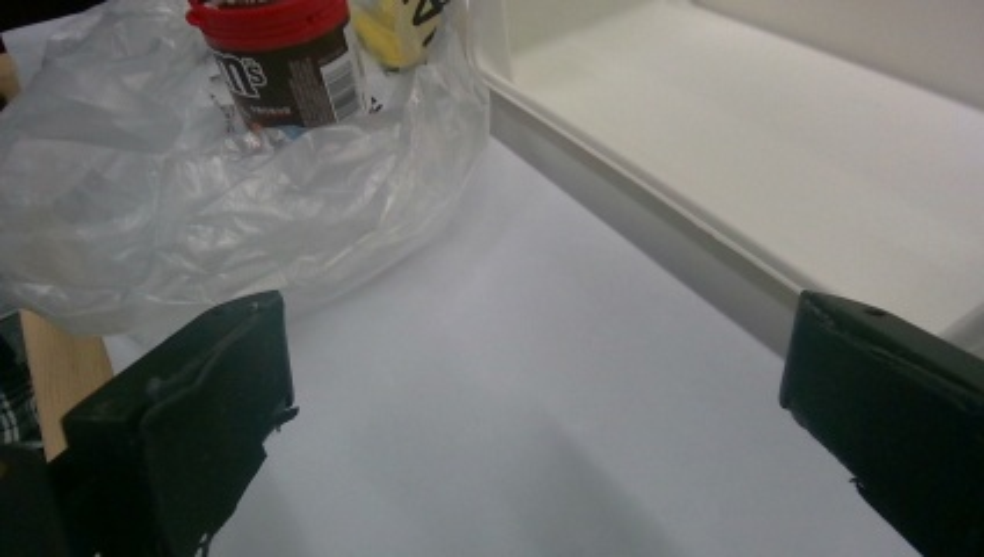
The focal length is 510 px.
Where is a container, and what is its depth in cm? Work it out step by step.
Location: (281, 42)
Edge pixels: (219, 64), (358, 64)
Span in the image = 358 - 219 = 139 px
True span: about 5.9 cm
Depth = focal length * true span / span in the image = 510 * 5.9 / 139 = 21.6 cm
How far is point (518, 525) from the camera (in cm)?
13.9
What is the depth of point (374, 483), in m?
0.147
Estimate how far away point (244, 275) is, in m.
0.153
